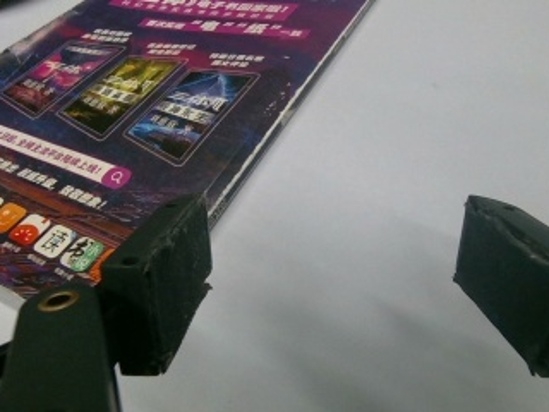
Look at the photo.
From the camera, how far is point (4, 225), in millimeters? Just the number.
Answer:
154
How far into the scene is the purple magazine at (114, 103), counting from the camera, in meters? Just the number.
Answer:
0.195
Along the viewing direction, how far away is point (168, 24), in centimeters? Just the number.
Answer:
24.0
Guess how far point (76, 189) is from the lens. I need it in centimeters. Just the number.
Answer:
16.0
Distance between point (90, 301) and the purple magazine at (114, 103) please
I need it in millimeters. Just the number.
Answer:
153
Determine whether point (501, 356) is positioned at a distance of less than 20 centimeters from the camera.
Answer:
Yes
